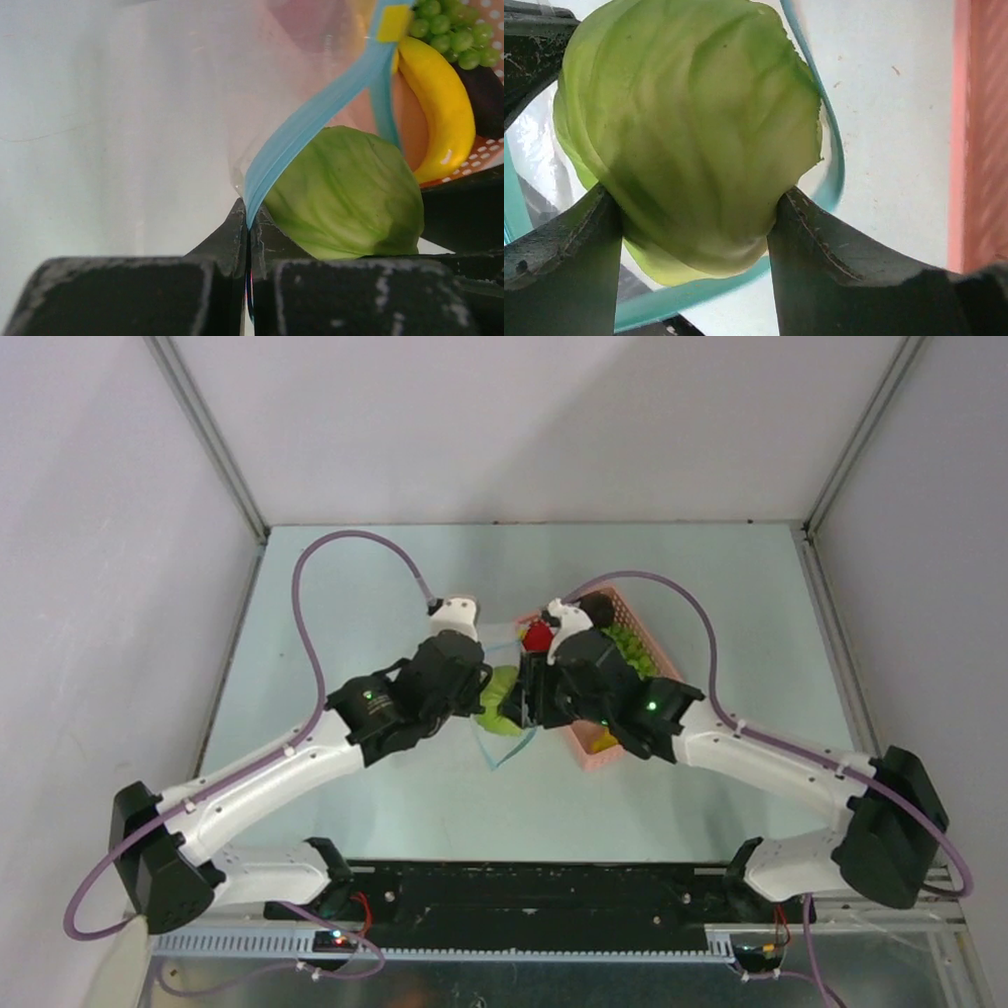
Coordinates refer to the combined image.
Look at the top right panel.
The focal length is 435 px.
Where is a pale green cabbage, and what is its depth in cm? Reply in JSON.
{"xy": [691, 106], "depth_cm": 10.5}
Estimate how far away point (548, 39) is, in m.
0.137
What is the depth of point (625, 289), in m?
0.363
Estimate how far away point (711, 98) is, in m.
0.105
